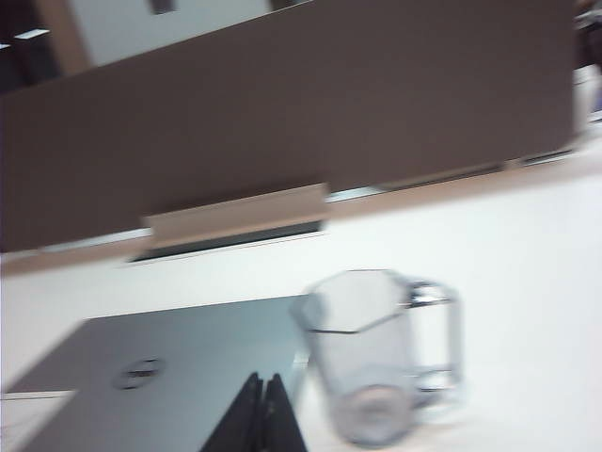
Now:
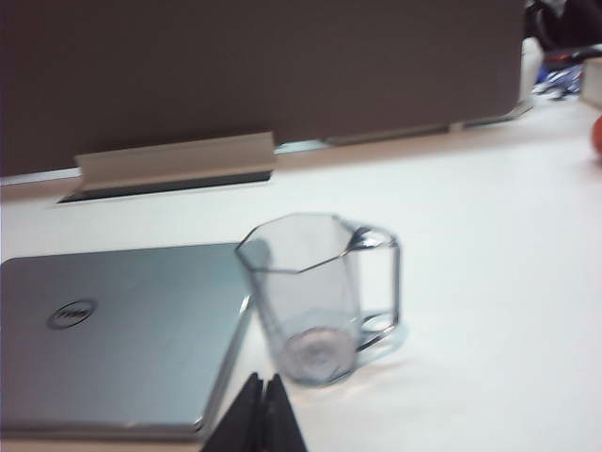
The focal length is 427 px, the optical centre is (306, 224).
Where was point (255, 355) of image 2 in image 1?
[311, 416]
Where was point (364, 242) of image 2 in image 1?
[418, 298]
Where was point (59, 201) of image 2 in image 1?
[129, 260]
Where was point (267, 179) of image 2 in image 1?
[321, 229]
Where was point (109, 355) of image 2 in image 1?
[174, 415]
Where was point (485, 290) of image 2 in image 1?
[554, 340]
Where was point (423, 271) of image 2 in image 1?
[485, 321]
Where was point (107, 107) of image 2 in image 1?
[171, 172]
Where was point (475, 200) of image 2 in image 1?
[537, 241]
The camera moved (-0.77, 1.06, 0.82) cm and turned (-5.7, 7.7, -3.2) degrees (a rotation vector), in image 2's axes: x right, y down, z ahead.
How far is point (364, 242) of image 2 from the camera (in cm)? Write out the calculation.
Same point in image 1: (418, 298)
Lens distortion: small
Without the rotation = (418, 298) rotated by (5.7, -7.7, 3.2) degrees = (354, 258)
Parallax in y = 258 - 242 = 16 px
Pixels from centre = 258 - 224 = 34 px
Depth = (focal length * move down - pixels from centre * move ahead) / parallax = (427 * 1.06 - 34 * 0.82) / 16 = (452.62 - 27.88) / 16 = 424.74 / 16 = 26.5 cm
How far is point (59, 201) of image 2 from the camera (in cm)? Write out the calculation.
Same point in image 1: (129, 260)
Lens distortion: small
Without the rotation = (129, 260) rotated by (5.7, -7.7, 3.2) degrees = (57, 206)
Parallax in y = 206 - 201 = 5 px, too small to triangulate
Estimated depth: about 74.6 cm
